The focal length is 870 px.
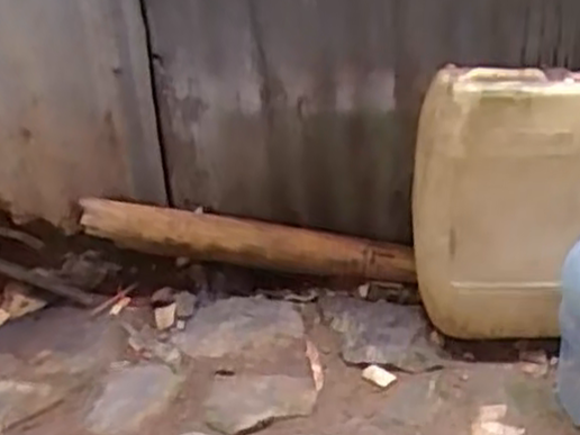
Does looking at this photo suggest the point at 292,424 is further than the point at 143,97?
No

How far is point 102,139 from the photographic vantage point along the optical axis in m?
1.457

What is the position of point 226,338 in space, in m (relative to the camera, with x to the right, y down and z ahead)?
(-0.095, 0.185, 1.340)

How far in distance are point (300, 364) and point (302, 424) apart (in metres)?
0.130

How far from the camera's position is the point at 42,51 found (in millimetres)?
1400

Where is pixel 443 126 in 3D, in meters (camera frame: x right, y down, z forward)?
(0.210, -0.125, 1.186)

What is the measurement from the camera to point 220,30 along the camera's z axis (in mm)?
1344

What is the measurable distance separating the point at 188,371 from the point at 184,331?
7.9 cm

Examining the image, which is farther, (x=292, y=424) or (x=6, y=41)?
(x=6, y=41)

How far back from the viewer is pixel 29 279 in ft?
4.776

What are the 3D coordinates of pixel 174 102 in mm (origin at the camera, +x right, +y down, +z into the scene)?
(-176, -177, 1407)

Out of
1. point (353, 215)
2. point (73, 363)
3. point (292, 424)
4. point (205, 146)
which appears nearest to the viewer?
point (292, 424)

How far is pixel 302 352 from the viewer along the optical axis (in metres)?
1.311

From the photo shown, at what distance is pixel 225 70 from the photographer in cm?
137.4

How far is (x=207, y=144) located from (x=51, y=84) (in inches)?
9.88

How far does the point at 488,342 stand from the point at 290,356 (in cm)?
29.9

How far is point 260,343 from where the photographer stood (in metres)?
1.343

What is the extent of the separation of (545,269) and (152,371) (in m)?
0.600

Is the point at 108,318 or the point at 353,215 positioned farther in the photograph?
the point at 353,215

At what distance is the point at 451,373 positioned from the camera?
125.3 cm

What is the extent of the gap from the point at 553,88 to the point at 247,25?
466mm

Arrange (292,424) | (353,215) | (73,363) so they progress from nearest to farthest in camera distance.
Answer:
(292,424) → (73,363) → (353,215)

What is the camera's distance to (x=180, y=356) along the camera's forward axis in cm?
131.8
